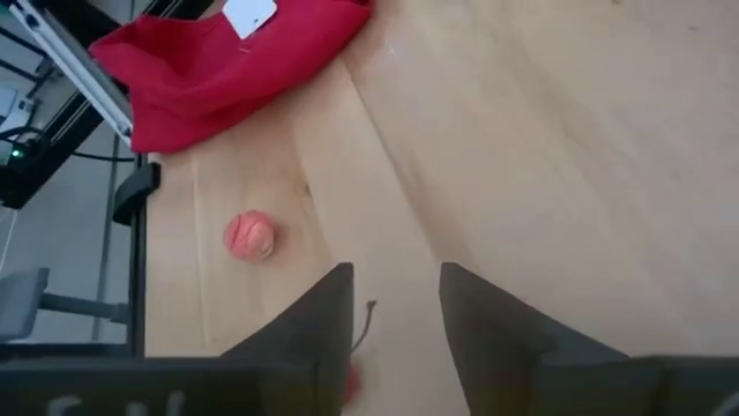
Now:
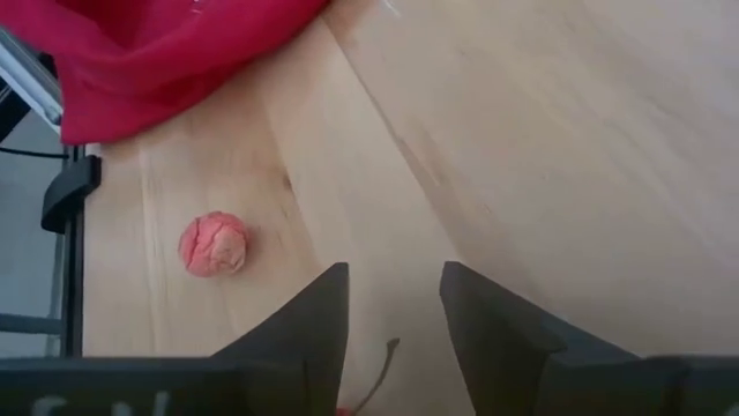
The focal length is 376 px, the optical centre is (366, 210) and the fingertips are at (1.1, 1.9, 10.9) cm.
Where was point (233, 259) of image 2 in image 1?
[264, 247]
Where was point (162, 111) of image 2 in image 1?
[211, 128]
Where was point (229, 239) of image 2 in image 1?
[261, 232]
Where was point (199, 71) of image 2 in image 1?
[243, 98]
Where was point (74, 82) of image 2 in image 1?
[143, 103]
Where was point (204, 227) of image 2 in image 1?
[244, 221]
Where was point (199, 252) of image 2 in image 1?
[240, 240]
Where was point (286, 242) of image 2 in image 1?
[305, 236]
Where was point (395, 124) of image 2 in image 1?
[389, 144]
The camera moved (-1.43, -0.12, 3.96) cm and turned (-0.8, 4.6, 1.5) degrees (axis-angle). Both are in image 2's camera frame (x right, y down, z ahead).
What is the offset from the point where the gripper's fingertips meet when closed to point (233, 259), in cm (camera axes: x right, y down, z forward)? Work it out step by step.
Match in image 1: (264, 247)
Lens distortion: small
With the camera's turn undone = (264, 247) rotated by (0.8, -4.6, -1.5) degrees = (232, 246)
Parallax in y = 246 - 259 = -13 px
Pixels from centre = 246 - 210 = 36 px
Depth = (focal length × move down - pixels from centre × move ahead) / parallax = (376 × (-0.12) - 36 × 3.96) / (-13) = (-45.12 - 142.56) / (-13) = -187.68 / (-13) = 14.4 cm
Right of the camera = (x - centre x) × depth / focal length = (233 - 366) × 14.4 / 376 = -5.1 cm
Down from the camera = (y - centre y) × depth / focal length = (259 - 210) × 14.4 / 376 = 1.9 cm
From the fingertips = (right, down, depth) - fingertips = (-5.1, 1.9, 14.4) - (1.1, 1.9, 10.9) = (-6.2, 0.0, 3.5) cm
Is that point where the fingertips would close? no
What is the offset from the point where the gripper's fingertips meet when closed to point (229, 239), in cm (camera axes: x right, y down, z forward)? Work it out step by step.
Match in image 1: (261, 232)
Lens distortion: small
With the camera's turn undone = (261, 232) rotated by (0.8, -4.6, -1.5) degrees = (228, 230)
Parallax in y = 230 - 239 = -9 px, too small to triangulate
Depth by eye ≈ 14.3 cm
Right of the camera = (x - centre x) × depth / focal length = (229 - 366) × 14.3 / 376 = -5.2 cm
Down from the camera = (y - centre y) × depth / focal length = (239 - 210) × 14.3 / 376 = 1.1 cm
From the fingertips = (right, down, depth) - fingertips = (-5.2, 1.1, 14.3) - (1.1, 1.9, 10.9) = (-6.3, -0.8, 3.4) cm
Is that point where the fingertips would close? no
